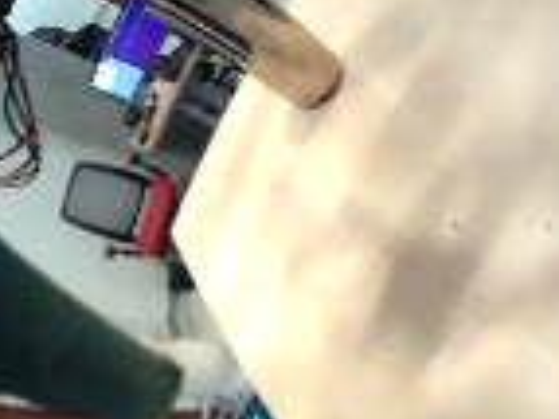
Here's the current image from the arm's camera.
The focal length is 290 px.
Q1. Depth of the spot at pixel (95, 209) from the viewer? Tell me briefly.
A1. The depth of the spot at pixel (95, 209) is 1.71 metres.

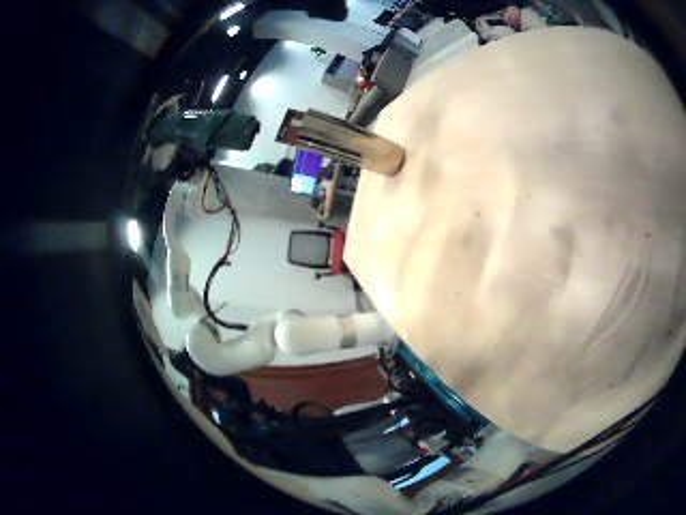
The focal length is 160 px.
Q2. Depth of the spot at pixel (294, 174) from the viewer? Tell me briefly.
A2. The depth of the spot at pixel (294, 174) is 1.61 metres.

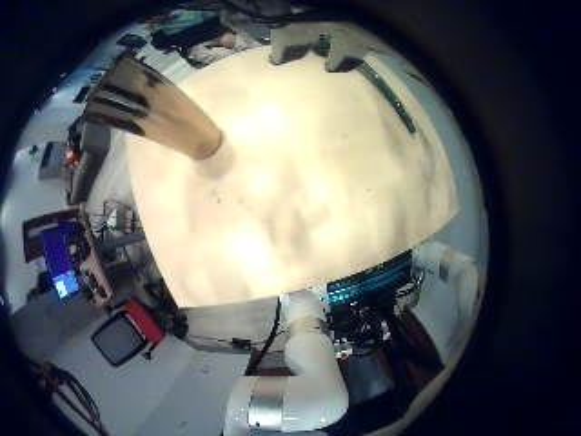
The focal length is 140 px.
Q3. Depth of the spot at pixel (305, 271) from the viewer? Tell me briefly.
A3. The depth of the spot at pixel (305, 271) is 0.30 metres.

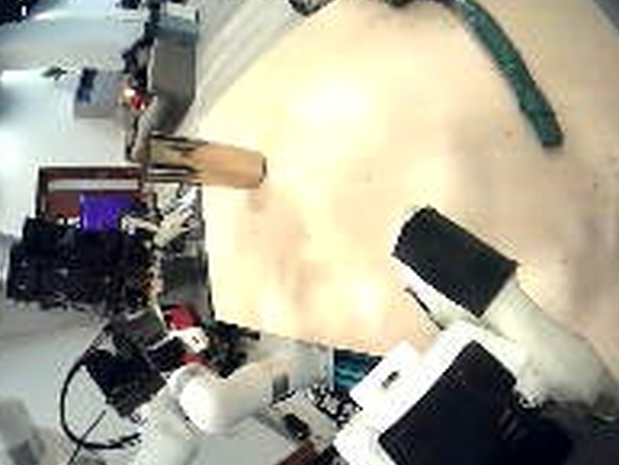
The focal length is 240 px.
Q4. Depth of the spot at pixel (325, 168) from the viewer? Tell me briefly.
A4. The depth of the spot at pixel (325, 168) is 0.49 metres.

